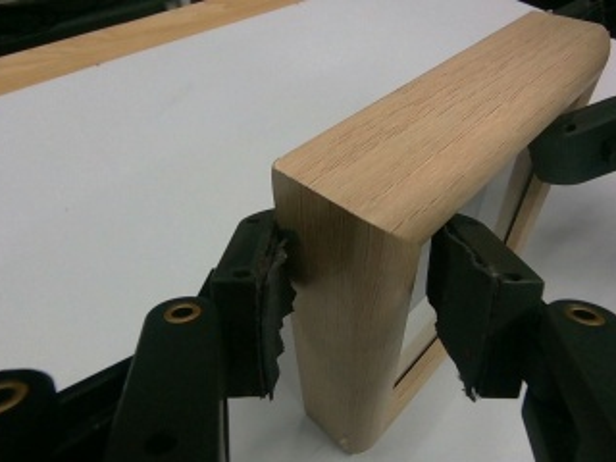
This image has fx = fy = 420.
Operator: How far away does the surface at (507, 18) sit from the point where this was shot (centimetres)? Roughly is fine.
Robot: 42 cm
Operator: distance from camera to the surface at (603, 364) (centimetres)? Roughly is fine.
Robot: 5 cm
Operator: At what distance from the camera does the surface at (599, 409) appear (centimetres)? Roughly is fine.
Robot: 5 cm
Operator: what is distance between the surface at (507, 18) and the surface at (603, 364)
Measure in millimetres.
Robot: 467 mm
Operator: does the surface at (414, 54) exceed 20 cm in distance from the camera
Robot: yes
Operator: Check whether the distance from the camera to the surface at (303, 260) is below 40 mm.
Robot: no
